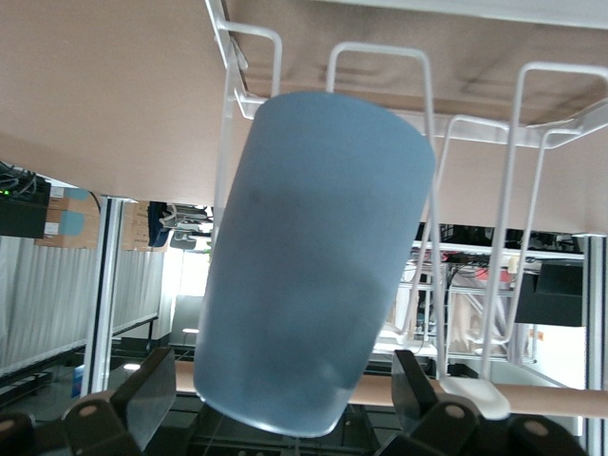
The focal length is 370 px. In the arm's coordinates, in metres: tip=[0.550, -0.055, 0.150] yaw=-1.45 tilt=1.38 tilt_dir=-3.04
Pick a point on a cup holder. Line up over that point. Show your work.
Cup holder: at (427, 124)
Going straight down, the gripper lands at: (313, 39)
Gap right in the image ≈ 0.066 m
Gap up in the image ≈ -0.024 m
Image right, in the arm's axes = (cos(yaw), sin(yaw)) = (cos(-1.45), sin(-1.45)) = (0.121, -0.993)
Image up, in the arm's axes = (-sin(yaw), cos(yaw)) = (0.993, 0.121)
Move = gap right · image right + gap up · image up = 0.066 · (0.121, -0.993) + (-0.024) · (0.993, 0.121) = (-0.016, -0.068) m
New position = tip + move = (0.550, -0.055) + (-0.016, -0.068) = (0.534, -0.123) m
Length of the move = √((-0.016)² + (-0.068)²) = 0.070 m
Lined up before the move (within 0.02 m)? 0.070 ≥ 0.02, so no
